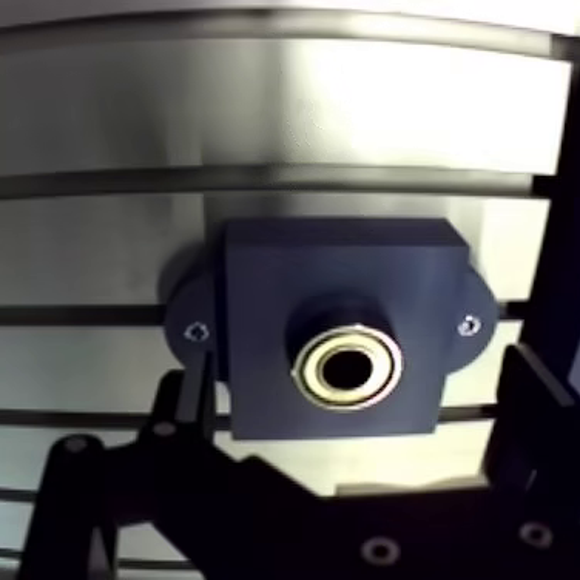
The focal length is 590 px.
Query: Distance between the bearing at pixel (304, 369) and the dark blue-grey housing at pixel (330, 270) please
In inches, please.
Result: ~1.3 inches.
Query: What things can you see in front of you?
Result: A blue-grey block with two screws, a shiny metal ring, a slotted metallic surface and dark gripper fingers.
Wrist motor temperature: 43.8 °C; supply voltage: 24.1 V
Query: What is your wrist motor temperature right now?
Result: My wrist motor temperature is 43.8 °C.
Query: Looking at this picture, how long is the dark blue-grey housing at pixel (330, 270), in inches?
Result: ~4.6 inches.
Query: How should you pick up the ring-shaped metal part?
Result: Grip its outer rim gently.
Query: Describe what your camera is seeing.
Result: A dark gripper is in front of a blue-grey block with a shiny metal ring on it, resting on a pale slotted surface.
